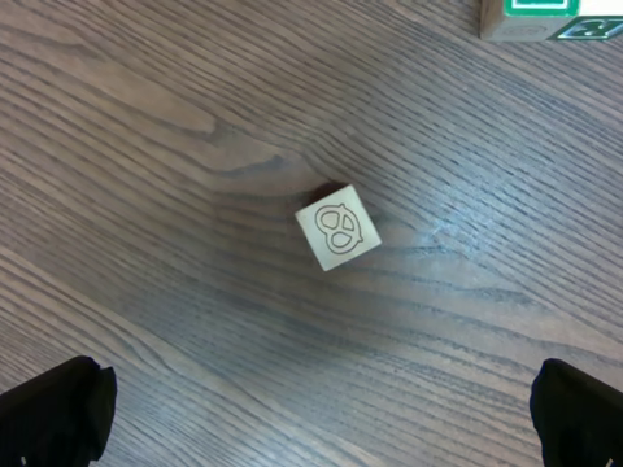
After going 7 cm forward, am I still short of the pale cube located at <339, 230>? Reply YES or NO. YES.
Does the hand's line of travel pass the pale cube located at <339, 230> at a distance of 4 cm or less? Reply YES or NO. YES.
